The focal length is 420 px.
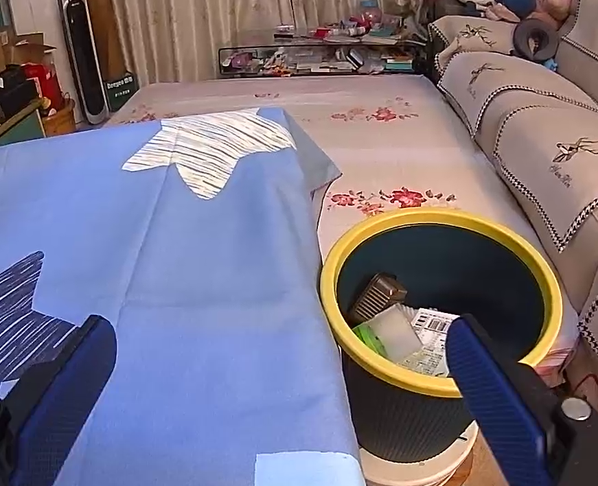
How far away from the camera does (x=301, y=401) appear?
0.246 m

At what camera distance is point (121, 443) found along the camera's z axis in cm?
21.9

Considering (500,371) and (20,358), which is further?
(20,358)

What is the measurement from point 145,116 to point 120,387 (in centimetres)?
209.5

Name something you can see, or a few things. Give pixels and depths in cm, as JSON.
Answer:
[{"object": "barcode", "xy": [432, 337], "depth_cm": 42.5}]

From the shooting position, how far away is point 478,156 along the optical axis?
1532mm

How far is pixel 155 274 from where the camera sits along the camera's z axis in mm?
334

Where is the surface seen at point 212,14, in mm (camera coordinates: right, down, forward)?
(-584, -1554, 2535)

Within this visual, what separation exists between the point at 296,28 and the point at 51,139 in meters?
2.480

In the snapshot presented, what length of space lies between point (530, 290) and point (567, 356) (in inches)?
25.95

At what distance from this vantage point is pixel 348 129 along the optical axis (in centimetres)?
177.2

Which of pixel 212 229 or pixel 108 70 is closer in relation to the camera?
pixel 212 229

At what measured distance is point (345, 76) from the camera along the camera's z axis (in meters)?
2.343

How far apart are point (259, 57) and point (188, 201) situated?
7.850 feet

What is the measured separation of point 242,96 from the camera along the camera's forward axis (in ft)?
7.178

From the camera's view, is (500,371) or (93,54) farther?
(93,54)

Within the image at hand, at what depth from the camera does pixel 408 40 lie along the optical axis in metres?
2.330

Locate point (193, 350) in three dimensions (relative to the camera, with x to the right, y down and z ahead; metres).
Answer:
(-0.071, 0.074, 0.275)
